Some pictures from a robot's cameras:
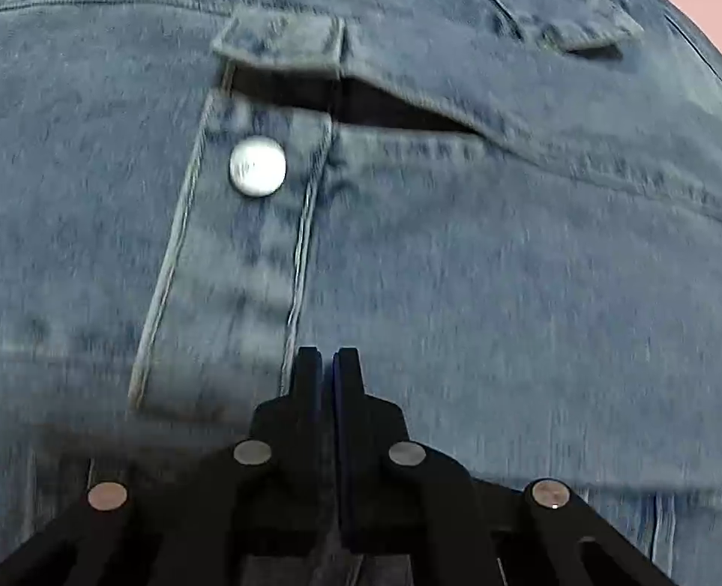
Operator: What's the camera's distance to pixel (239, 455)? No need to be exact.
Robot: 0.08 m
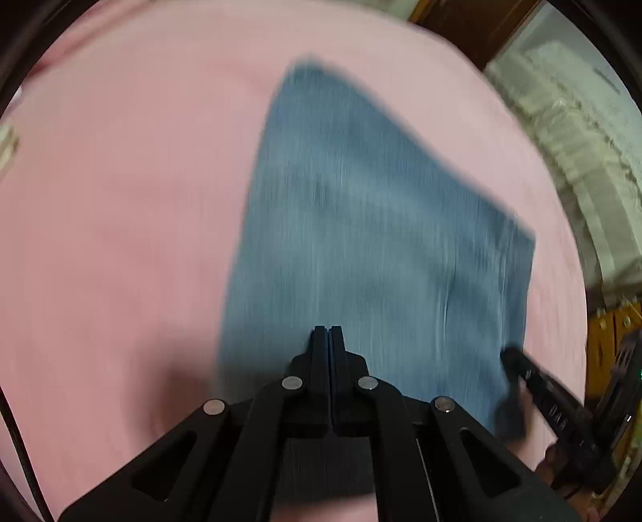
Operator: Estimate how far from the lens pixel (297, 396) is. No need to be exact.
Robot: 0.07 m
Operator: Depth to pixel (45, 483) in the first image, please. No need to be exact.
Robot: 0.09 m
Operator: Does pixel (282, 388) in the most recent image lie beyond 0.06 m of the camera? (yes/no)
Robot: yes
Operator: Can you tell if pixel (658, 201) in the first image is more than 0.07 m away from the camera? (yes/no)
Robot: yes
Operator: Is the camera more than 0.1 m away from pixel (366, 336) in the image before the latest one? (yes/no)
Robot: yes
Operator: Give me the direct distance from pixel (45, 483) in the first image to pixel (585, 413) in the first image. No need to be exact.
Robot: 0.16 m
